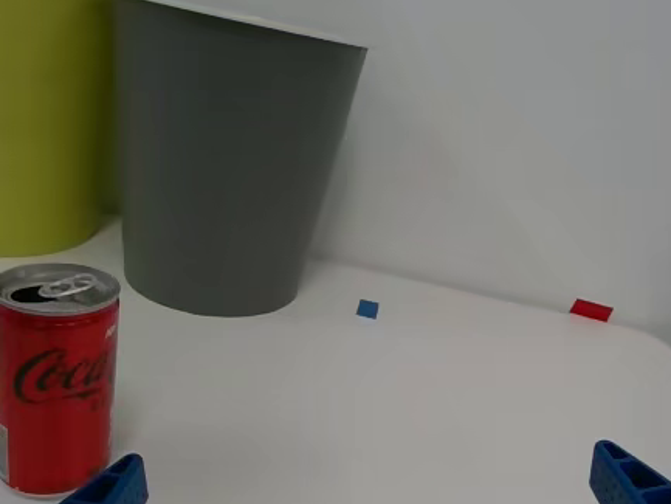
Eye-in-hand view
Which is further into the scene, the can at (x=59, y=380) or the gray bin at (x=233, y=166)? The gray bin
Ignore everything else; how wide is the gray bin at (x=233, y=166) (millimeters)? 165 mm
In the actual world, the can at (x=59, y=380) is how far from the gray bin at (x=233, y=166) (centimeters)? 22.7 cm
